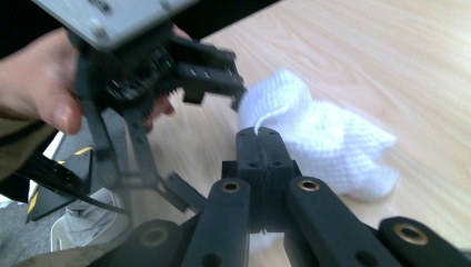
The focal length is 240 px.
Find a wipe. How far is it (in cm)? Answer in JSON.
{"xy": [327, 147], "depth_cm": 13.7}
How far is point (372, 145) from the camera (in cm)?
15.0
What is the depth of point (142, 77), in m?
0.157
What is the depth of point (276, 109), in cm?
14.5
